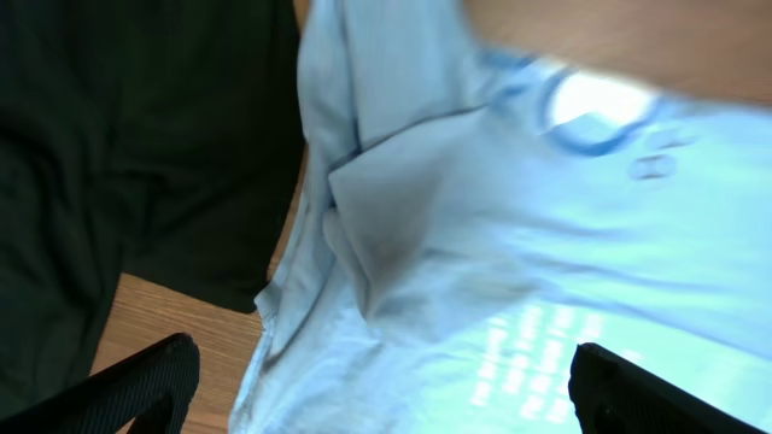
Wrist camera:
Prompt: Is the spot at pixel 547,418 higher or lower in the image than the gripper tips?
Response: lower

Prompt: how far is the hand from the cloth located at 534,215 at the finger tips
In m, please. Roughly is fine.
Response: 0.19

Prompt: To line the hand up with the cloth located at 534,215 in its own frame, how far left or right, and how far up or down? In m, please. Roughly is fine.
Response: 0.10 right and 0.04 down

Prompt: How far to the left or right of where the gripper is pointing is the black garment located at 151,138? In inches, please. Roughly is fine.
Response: 6 left

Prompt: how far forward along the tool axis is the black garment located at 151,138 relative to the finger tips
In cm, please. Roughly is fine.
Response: 18

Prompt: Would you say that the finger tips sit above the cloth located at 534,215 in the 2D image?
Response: no

